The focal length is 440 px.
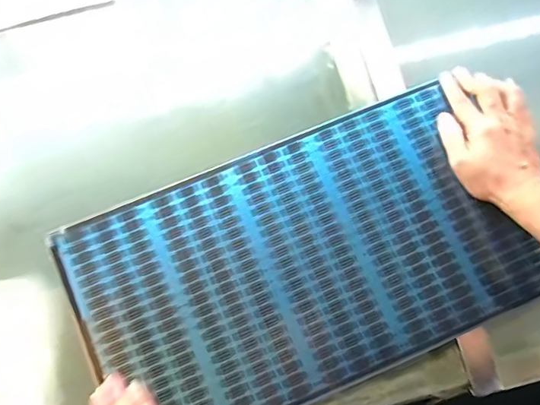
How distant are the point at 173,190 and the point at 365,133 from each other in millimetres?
216

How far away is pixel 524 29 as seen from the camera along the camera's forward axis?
2.160 ft

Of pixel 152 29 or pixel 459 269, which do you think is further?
pixel 152 29

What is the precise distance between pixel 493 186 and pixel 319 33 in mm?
255

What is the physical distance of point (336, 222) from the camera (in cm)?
45.8

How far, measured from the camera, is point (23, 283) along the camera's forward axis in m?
0.45

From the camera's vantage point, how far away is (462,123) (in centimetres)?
47.4

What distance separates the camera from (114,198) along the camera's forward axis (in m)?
0.48

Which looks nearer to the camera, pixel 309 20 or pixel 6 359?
pixel 6 359

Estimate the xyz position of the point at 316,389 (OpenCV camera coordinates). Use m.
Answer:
(0.045, 0.184, 0.424)

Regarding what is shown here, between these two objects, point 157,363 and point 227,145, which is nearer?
point 157,363

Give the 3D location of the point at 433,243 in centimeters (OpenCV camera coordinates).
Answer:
(17.0, 4.3, 45.9)

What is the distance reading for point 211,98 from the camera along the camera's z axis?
48.3cm

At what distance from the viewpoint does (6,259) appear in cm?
44.7

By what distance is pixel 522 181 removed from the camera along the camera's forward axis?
44.2 centimetres

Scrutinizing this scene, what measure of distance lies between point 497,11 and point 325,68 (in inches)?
13.79

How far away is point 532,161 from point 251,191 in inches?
11.32

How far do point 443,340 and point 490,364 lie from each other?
0.176ft

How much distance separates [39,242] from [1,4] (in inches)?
11.17

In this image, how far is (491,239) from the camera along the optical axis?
18.44 inches

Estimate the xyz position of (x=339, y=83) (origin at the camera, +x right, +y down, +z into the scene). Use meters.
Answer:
(0.078, -0.133, 0.501)
